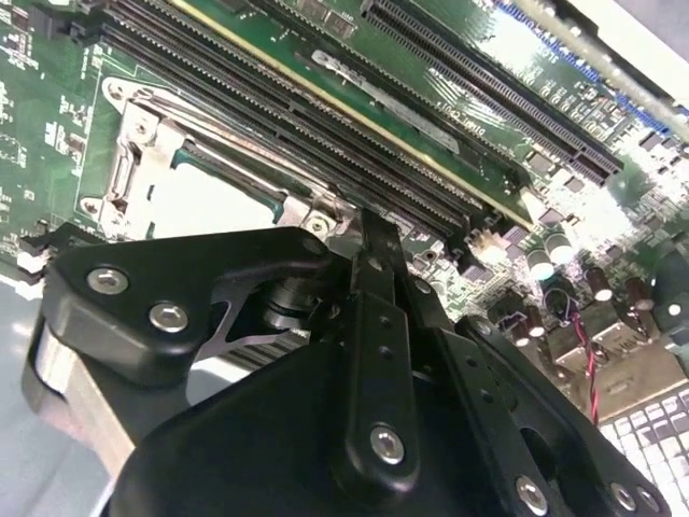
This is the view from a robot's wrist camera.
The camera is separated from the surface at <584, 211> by 15 cm.
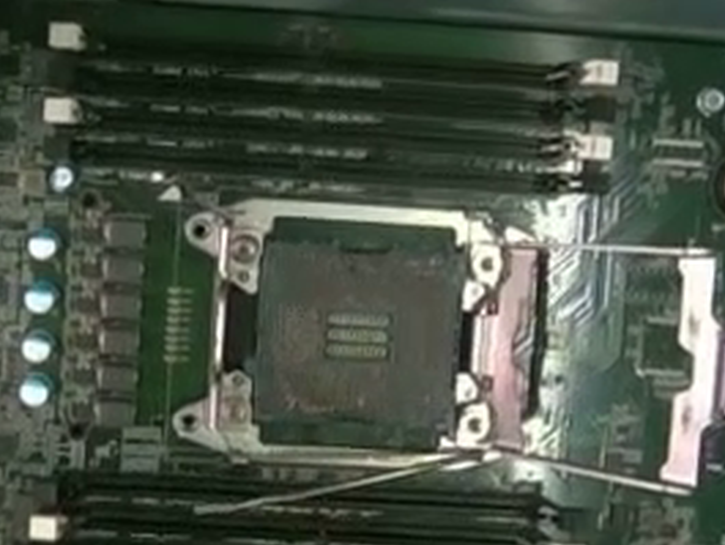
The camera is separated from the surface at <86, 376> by 31 cm.
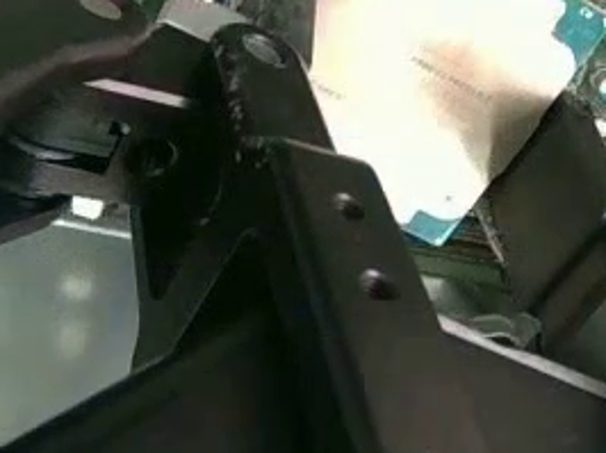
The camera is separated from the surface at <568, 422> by 9 cm.
